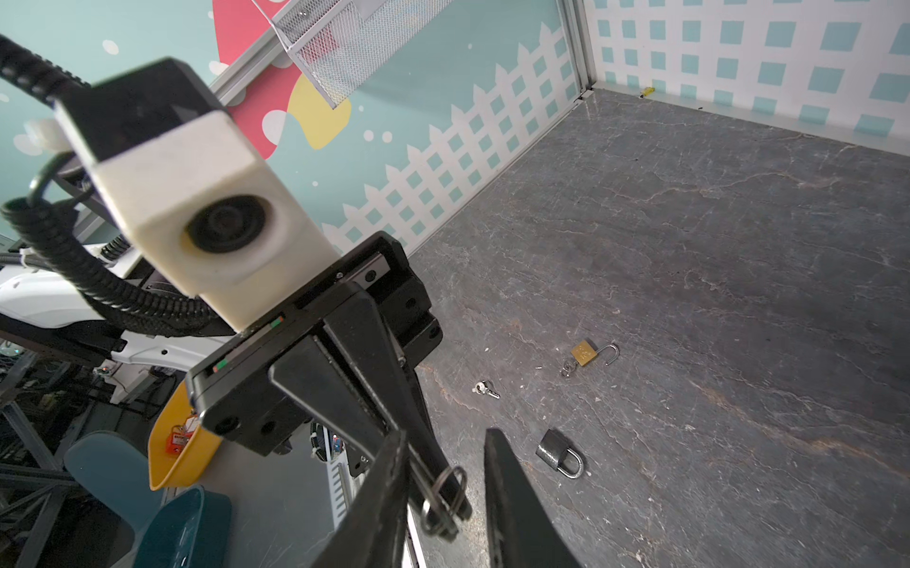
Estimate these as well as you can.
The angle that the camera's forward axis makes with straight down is 45 degrees.
